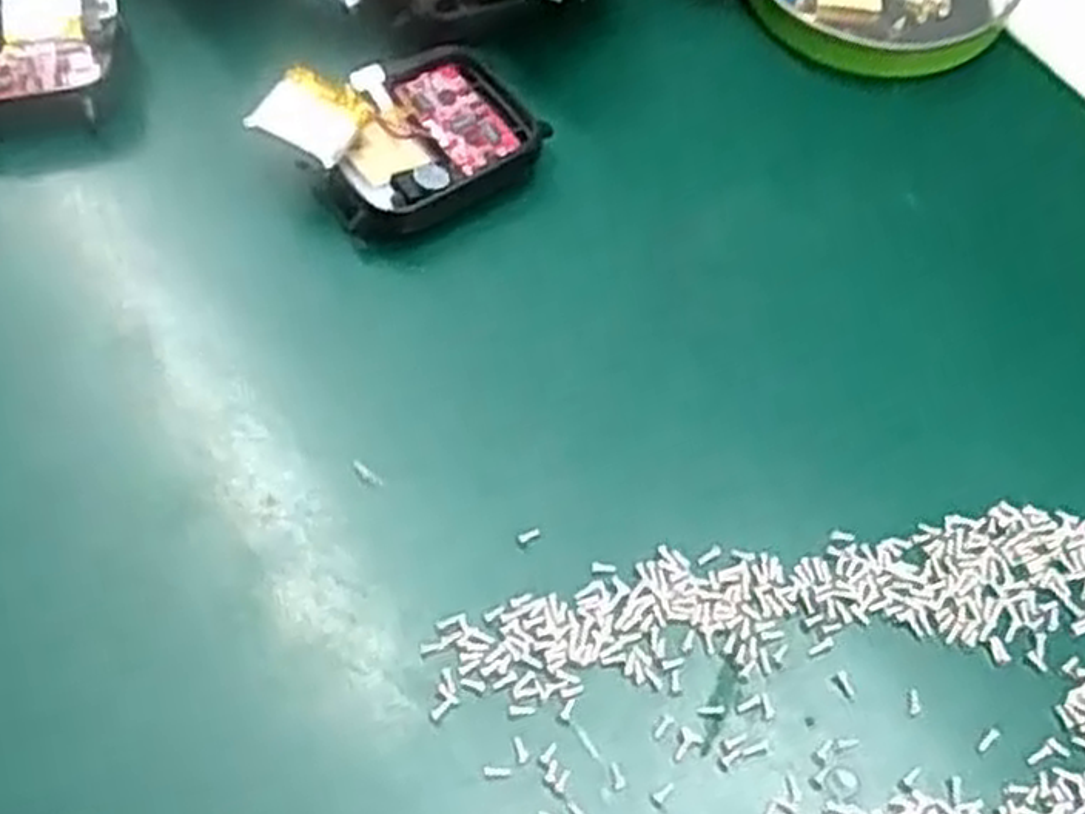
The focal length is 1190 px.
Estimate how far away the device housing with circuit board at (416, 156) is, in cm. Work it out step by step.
Edge pixels: (297, 68), (450, 223)
Physical span ≈ 4.6 cm
Span in pixels = √((450 - 297)² + (223 - 68)²) = 218 px
Depth = focal length · physical span / span in pixels = 1190 · 4.6 / 218 = 25.1 cm
